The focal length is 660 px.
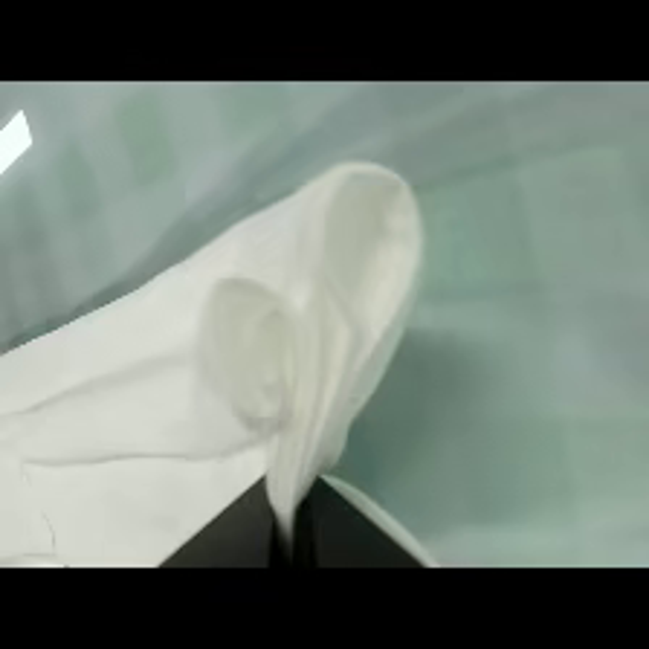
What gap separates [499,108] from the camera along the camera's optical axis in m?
0.184

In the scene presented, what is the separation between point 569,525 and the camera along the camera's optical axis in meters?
0.211

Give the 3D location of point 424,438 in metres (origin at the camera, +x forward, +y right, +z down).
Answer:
(0.243, 0.052, 0.029)

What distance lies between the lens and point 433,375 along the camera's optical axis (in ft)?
0.760

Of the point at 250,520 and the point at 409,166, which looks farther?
the point at 409,166

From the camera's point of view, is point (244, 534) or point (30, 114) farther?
point (30, 114)

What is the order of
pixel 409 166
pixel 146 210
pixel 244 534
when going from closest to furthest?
pixel 244 534 → pixel 409 166 → pixel 146 210

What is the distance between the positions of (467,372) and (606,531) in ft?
0.208

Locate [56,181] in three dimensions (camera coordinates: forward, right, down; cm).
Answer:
(39.0, -13.2, -10.5)

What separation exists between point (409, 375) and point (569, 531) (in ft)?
0.237

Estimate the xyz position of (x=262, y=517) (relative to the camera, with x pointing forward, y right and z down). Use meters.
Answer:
(0.156, -0.005, 0.037)

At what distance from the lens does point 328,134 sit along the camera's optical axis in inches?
9.09

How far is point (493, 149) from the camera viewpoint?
0.621 ft

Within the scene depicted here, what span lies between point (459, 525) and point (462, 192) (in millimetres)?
119

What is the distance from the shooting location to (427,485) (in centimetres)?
24.8

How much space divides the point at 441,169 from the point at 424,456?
0.103 m

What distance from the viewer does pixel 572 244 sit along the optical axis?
0.599ft

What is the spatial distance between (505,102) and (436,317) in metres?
0.070

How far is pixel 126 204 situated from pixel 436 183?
18.8 cm

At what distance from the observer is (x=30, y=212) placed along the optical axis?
1.408 feet

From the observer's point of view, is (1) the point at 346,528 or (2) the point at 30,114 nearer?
(1) the point at 346,528

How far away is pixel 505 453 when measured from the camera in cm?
22.0

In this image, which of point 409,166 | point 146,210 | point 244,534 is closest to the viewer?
point 244,534
